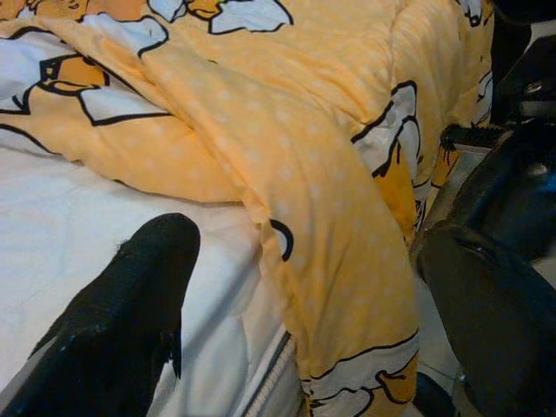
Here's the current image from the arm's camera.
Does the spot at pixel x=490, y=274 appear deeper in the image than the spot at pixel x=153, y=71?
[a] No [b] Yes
a
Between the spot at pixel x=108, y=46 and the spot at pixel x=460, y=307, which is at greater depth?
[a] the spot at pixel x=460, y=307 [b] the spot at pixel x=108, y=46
b
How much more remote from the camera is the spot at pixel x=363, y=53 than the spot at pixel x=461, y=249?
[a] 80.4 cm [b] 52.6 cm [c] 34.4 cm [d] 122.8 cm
c
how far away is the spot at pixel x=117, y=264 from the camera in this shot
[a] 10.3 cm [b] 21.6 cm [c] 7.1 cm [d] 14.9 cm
c
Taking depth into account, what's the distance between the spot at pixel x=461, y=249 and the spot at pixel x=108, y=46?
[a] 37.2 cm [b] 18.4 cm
a
